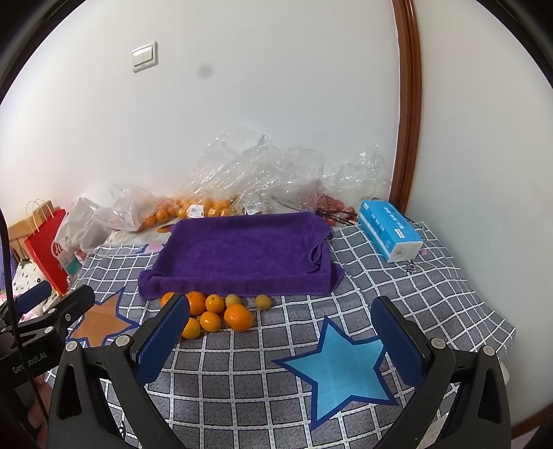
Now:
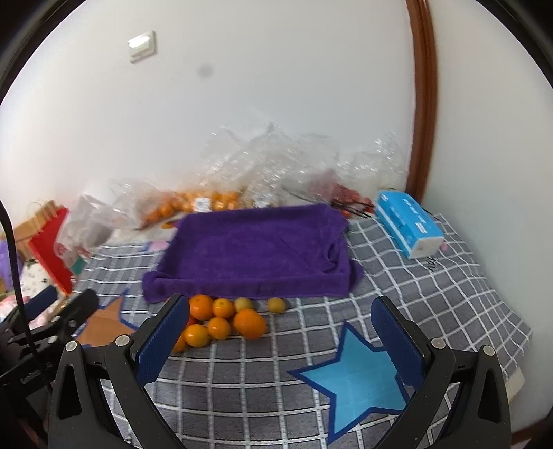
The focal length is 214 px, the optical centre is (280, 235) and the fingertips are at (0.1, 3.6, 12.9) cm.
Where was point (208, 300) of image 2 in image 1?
[201, 296]
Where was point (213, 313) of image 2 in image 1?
[205, 308]
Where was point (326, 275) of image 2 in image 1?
[309, 275]
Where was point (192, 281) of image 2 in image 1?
[186, 279]
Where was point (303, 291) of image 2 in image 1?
[288, 290]
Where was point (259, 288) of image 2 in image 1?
[247, 286]
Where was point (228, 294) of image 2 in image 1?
[220, 291]
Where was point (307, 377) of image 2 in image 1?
[290, 366]
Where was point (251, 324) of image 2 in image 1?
[240, 318]
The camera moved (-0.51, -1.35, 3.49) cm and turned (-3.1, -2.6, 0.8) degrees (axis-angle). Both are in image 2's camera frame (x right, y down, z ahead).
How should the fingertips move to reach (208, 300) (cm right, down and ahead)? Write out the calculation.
Match in image 1: (201, 296)
Lens distortion: small
Without the rotation = (201, 296) rotated by (3.1, 2.6, -0.8) degrees = (214, 284)
Disparity in y = 284 - 300 = -16 px
Pixels from centre = 284 - 235 = 49 px
Depth = (focal length · move down - pixels from centre · move ahead) / disparity = (214 · (-1.35) - 49 · 3.49) / (-16) = (-288.9 - 171.01) / (-16) = -459.91 / (-16) = 28.7 cm
Right of the camera ≈ -10.5 cm
Down from the camera ≈ 9.5 cm
Offset = (right, down, depth) - fingertips = (-10.5, 9.5, 28.7) - (0.1, 3.6, 12.9) = (-10.6, 5.9, 15.8) cm
Would the fingertips close on that exact spot? no
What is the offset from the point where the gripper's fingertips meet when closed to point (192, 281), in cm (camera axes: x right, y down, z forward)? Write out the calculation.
Match in image 1: (186, 279)
Lens distortion: small
Without the rotation = (186, 279) rotated by (3.1, 2.6, -0.8) degrees = (199, 268)
Disparity in y = 268 - 281 = -13 px
Pixels from centre = 268 - 235 = 33 px
Depth = (focal length · move down - pixels from centre · move ahead) / disparity = (214 · (-1.35) - 33 · 3.49) / (-13) = (-288.9 - 115.17) / (-13) = -404.07 / (-13) = 31.1 cm
Right of the camera ≈ -13.9 cm
Down from the camera ≈ 7.3 cm
Offset = (right, down, depth) - fingertips = (-13.9, 7.3, 31.1) - (0.1, 3.6, 12.9) = (-14.0, 3.7, 18.2) cm
Would the fingertips close on that exact spot? no
